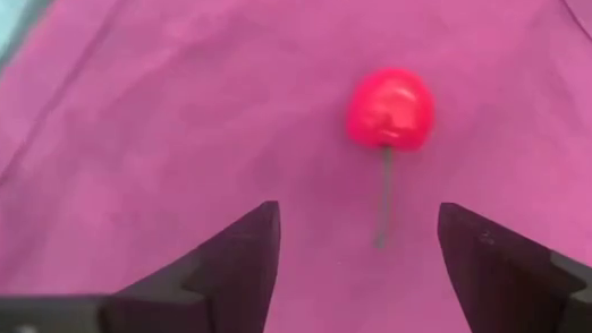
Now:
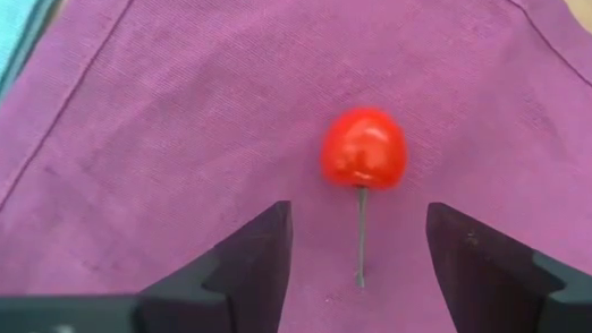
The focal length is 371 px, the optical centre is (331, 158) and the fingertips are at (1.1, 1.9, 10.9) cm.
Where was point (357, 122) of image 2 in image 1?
[385, 82]
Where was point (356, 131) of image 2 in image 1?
[384, 91]
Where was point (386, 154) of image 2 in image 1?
[413, 114]
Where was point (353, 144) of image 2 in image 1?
[380, 103]
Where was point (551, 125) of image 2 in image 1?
[570, 98]
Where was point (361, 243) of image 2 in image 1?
[381, 203]
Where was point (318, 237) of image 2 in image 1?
[338, 193]
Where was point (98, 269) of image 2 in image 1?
[117, 220]
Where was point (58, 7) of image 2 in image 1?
out of view
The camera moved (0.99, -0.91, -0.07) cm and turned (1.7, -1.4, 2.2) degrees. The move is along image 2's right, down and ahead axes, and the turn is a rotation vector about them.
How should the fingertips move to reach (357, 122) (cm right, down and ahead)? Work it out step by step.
Match in image 1: (385, 82)
Lens distortion: small
Corrected for the turn = (385, 82) rotated by (-1.7, 1.4, -2.2) degrees = (391, 91)
Disparity in x = 391 - 357 = 34 px
Pixels from centre = 391 - 331 = 60 px
Depth = (focal length * move right - pixels from centre * move ahead) / disparity = (371 * 0.99 - 60 * (-0.07)) / 34 = (367.29 - (-4.2)) / 34 = 371.49 / 34 = 10.9 cm
Right of the camera = (x - centre x) * depth / focal length = (357 - 331) * 10.9 / 371 = 0.8 cm
Down from the camera = (y - centre y) * depth / focal length = (122 - 158) * 10.9 / 371 = -1.1 cm
From the fingertips = (right, down, depth) - fingertips = (0.8, -1.1, 10.9) - (1.1, 1.9, 10.9) = (-0.3, -3.0, 0.0) cm
Is that point where the fingertips would close? no
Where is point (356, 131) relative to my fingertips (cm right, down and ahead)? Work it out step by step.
Match in image 1: (384, 91)
Lens distortion: small
Corrected for the turn = (384, 91) rotated by (-1.7, 1.4, -2.2) degrees = (391, 100)
Disparity in x = 391 - 356 = 35 px
Pixels from centre = 391 - 331 = 60 px
Depth = (focal length * move right - pixels from centre * move ahead) / disparity = (371 * 0.99 - 60 * (-0.07)) / 35 = (367.29 - (-4.2)) / 35 = 371.49 / 35 = 10.6 cm
Right of the camera = (x - centre x) * depth / focal length = (356 - 331) * 10.6 / 371 = 0.7 cm
Down from the camera = (y - centre y) * depth / focal length = (131 - 158) * 10.6 / 371 = -0.8 cm
From the fingertips = (right, down, depth) - fingertips = (0.7, -0.8, 10.6) - (1.1, 1.9, 10.9) = (-0.4, -2.7, -0.3) cm
Is that point where the fingertips would close? no
